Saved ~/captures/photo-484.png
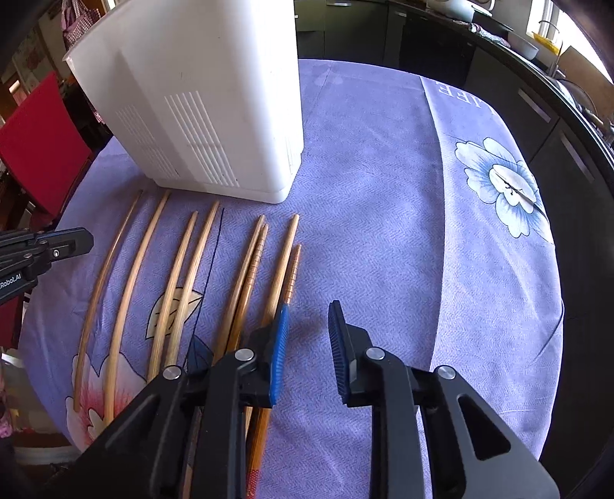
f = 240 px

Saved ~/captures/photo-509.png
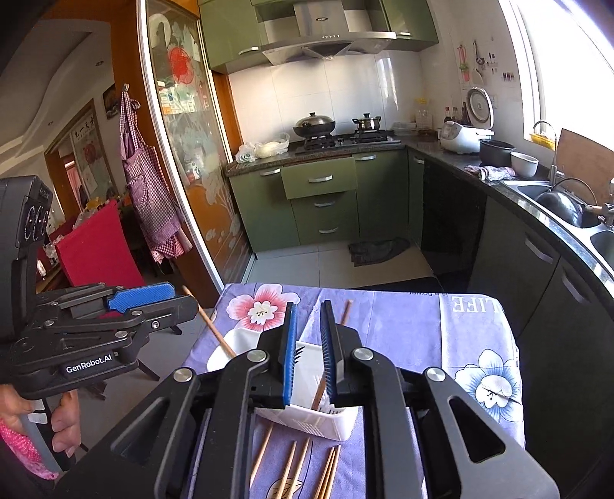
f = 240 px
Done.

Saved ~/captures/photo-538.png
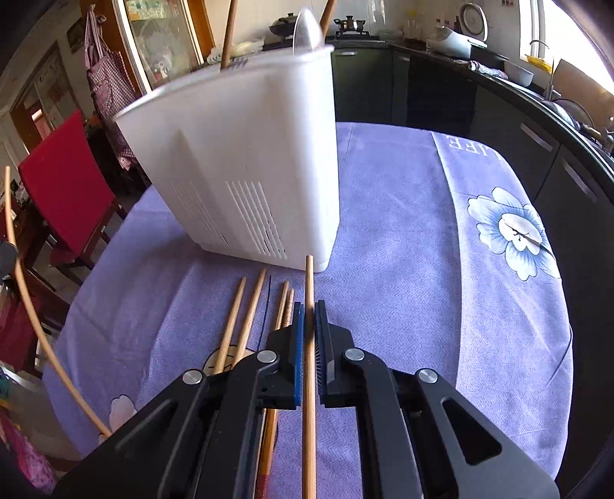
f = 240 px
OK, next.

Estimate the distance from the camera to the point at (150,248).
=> 23.6 cm
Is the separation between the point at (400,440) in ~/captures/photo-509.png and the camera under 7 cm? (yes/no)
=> Yes
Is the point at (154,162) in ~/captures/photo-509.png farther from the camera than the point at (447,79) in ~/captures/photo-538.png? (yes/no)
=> Yes
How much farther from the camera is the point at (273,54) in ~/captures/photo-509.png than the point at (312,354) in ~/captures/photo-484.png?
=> 109.5 cm
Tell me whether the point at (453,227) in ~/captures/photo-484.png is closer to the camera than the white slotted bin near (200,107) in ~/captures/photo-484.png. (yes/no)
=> No
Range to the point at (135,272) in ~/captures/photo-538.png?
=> 21.8 cm
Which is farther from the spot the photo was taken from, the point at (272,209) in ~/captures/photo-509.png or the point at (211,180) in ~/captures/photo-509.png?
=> The point at (272,209) in ~/captures/photo-509.png
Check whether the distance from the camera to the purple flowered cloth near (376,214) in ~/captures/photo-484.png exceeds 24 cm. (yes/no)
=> No
